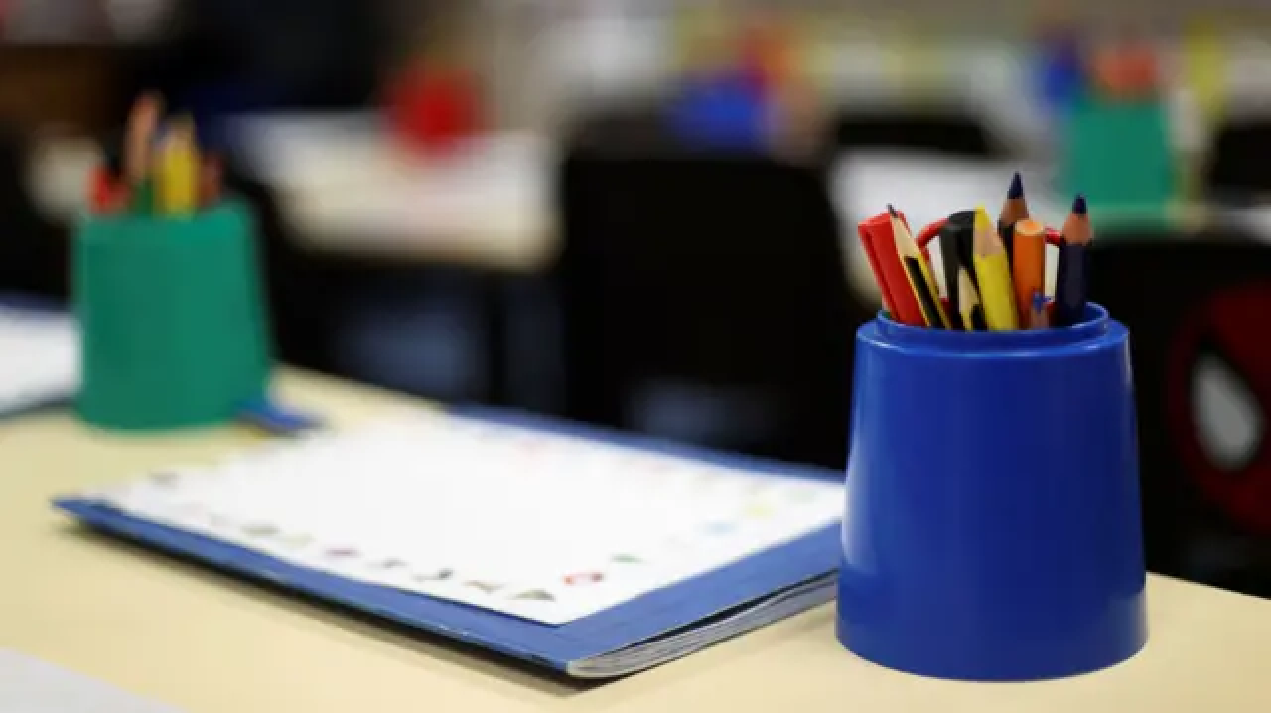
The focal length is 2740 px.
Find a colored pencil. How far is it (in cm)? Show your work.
Location: (1073, 265)
Endpoints: (1067, 324), (1081, 195)
Size in pixels = √((1081 - 1067)² + (324 - 195)²) = 130 px
Physical size ≈ 4.2 cm
Distance = focal length · physical size / size in pixels = 2740 · 4.2 / 130 = 88.5 cm
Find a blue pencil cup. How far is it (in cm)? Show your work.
Location: (993, 503)
Endpoints: (989, 678), (997, 332)
Size in pixels = √((997 - 989)² + (678 - 332)²) = 346 px
Physical size ≈ 11.0 cm
Distance = focal length · physical size / size in pixels = 2740 · 11.0 / 346 = 87.1 cm
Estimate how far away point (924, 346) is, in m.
0.877
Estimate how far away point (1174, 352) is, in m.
1.342
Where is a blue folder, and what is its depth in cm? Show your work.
Location: (574, 640)
Endpoints: (56, 503), (831, 592)
Size in pixels = √((831 - 56)² + (592 - 503)²) = 780 px
Physical size ≈ 26.2 cm
Distance = focal length · physical size / size in pixels = 2740 · 26.2 / 780 = 92.0 cm
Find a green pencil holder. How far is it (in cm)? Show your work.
Location: (169, 318)
Endpoints: (157, 429), (179, 219)
Size in pixels = √((179 - 157)² + (429 - 219)²) = 211 px
Physical size ≈ 9.4 cm
Distance = focal length · physical size / size in pixels = 2740 · 9.4 / 211 = 122.1 cm
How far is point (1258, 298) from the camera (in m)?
1.306
